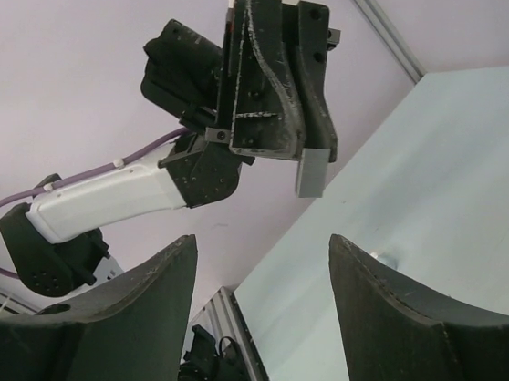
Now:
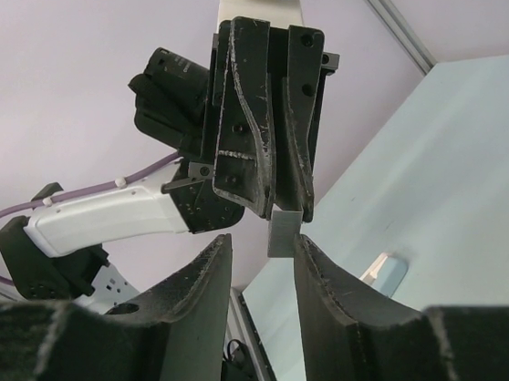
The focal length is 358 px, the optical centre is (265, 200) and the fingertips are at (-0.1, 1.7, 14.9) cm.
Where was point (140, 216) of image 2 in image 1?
[138, 194]
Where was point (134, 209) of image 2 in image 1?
[132, 187]
